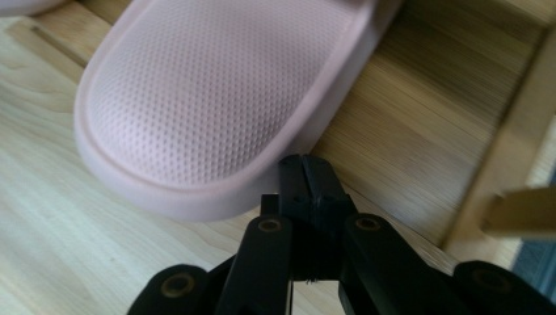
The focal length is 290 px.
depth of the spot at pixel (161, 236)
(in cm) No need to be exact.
That's 29 centimeters.

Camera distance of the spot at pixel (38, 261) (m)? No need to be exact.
About 0.28 meters.

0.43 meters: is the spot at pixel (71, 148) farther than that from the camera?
no

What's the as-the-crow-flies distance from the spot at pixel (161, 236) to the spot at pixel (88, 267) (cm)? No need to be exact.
About 7 centimeters.

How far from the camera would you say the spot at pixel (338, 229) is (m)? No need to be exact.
Depth: 0.08 meters.

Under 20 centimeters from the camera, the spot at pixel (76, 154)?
no

